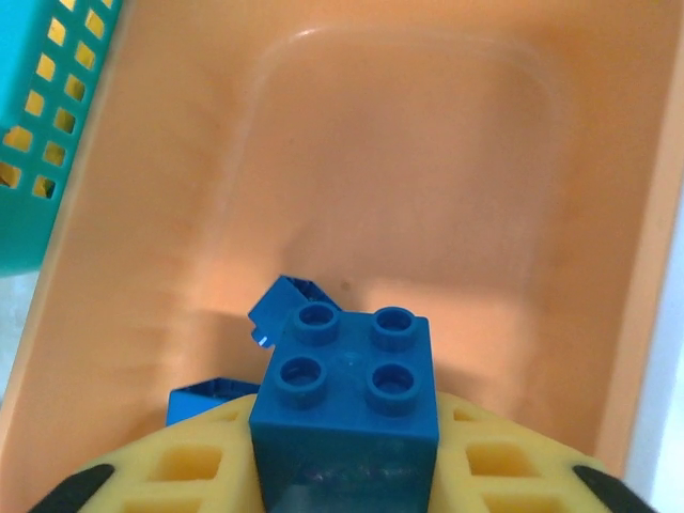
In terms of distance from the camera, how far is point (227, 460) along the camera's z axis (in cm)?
6.5

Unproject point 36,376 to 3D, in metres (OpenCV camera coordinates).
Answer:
(-0.094, 0.036, 0.128)

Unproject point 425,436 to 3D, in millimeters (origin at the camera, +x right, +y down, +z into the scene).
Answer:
(13, 27, 64)

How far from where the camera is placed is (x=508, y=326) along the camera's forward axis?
0.15m

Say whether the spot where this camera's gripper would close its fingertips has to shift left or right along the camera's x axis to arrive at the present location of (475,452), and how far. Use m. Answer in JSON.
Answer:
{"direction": "right", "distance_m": 0.021}

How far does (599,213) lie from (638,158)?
0.02 meters

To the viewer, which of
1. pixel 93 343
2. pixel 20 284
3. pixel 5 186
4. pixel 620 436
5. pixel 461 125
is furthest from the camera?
pixel 20 284

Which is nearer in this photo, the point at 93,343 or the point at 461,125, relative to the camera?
the point at 93,343

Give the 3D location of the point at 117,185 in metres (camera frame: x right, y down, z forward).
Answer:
(-0.076, -0.025, 0.140)

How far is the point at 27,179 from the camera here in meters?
0.12

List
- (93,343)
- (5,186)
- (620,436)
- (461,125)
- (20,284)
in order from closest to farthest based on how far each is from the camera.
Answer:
1. (620,436)
2. (5,186)
3. (93,343)
4. (461,125)
5. (20,284)

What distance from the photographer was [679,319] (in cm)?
14.0

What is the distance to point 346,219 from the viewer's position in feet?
0.57

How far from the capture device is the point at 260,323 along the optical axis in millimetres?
144

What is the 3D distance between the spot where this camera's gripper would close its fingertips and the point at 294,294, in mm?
57

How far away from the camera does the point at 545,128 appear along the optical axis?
156 millimetres

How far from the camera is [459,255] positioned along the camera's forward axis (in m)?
0.16

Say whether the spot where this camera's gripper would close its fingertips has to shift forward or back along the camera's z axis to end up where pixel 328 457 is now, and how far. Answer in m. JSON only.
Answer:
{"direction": "back", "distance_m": 0.025}

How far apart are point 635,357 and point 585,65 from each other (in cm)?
10.2

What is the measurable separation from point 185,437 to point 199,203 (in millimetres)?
126

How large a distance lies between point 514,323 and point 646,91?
81 millimetres

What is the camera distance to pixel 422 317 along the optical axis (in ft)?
0.29

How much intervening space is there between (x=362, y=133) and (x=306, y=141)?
0.082ft

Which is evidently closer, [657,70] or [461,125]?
[657,70]

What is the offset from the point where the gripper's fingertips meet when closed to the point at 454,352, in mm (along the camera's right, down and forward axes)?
(41, -1, 63)

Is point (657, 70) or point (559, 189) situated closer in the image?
point (657, 70)
